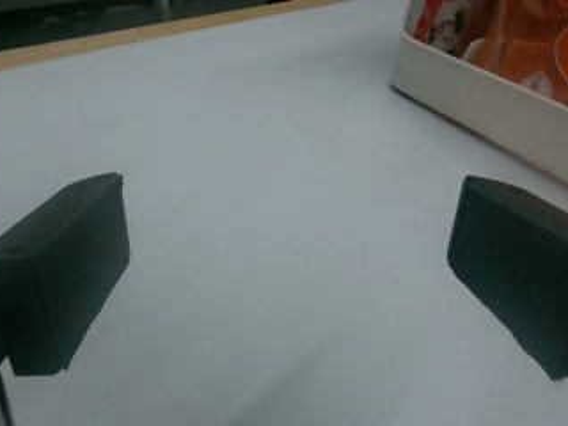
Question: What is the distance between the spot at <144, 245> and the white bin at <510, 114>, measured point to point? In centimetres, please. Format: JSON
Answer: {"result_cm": 27.4}

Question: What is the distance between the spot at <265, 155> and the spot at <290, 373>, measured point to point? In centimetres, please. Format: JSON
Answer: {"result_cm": 15.0}

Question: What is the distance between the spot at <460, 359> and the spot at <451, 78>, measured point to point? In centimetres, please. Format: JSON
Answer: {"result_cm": 22.4}

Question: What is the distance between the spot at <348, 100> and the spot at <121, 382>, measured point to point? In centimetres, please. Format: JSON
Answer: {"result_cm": 27.9}

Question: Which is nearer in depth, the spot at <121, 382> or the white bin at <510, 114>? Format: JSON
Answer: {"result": "spot at <121, 382>"}

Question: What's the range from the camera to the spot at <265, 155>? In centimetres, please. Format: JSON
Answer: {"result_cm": 26.5}

